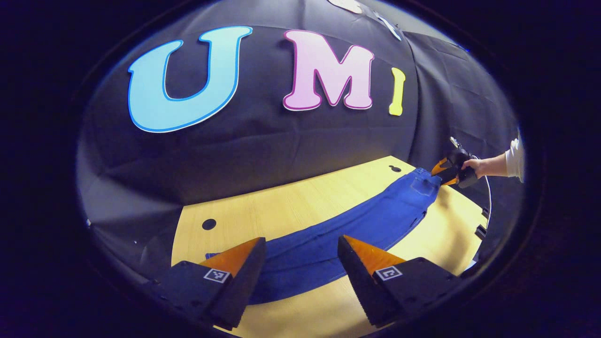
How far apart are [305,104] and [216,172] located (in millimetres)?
350

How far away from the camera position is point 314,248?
13.15 inches

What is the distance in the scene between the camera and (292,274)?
265 millimetres

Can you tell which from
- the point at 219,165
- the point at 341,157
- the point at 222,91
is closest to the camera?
the point at 222,91

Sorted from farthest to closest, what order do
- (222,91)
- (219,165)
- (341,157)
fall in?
(341,157)
(219,165)
(222,91)

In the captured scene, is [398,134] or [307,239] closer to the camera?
[307,239]

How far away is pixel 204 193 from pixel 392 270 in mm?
555

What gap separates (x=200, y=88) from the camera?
23.5 centimetres

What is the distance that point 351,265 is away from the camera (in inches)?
3.77

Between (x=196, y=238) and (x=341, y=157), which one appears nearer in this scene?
(x=196, y=238)

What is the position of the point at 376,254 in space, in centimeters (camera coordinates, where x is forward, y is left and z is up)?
(9.8, -6.5, -7.9)

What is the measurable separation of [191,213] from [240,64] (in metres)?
0.57

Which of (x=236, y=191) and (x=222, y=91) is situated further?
(x=236, y=191)

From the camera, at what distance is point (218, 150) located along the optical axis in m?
0.37

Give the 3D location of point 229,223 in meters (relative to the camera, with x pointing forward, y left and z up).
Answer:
(0.410, 0.223, -0.184)

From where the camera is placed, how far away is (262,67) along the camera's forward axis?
0.901ft

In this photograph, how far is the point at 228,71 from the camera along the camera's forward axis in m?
0.24

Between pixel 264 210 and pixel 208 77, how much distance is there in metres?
0.47

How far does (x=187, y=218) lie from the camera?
0.41m

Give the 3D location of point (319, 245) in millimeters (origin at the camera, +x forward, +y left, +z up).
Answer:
(341, -50, -213)

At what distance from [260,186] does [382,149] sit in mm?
616

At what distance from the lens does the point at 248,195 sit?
0.53m

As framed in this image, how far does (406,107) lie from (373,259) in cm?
81.9
